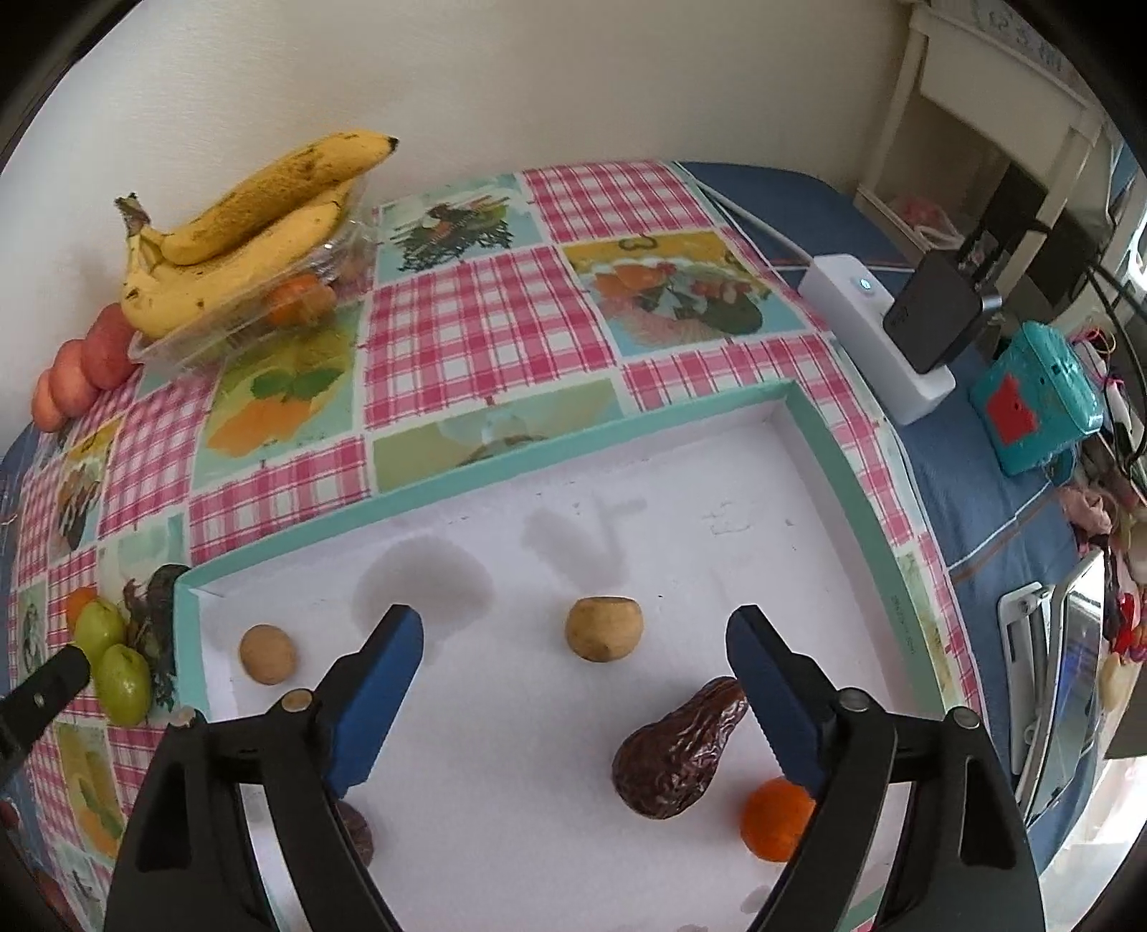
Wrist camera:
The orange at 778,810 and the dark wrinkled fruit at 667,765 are 47 millimeters apart.
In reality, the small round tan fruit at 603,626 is 26 millimeters wide.
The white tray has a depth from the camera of 130 millimeters.
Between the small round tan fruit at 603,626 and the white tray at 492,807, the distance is 83 millimeters.
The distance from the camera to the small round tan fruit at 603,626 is 138 millimeters.
